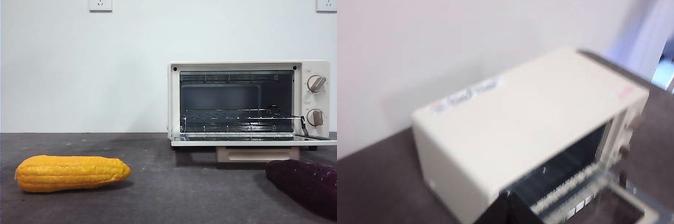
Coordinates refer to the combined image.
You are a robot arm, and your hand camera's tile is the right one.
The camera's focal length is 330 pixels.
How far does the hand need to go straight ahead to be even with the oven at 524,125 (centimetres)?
About 37.9 cm

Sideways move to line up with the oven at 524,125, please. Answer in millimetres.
Right 25 mm

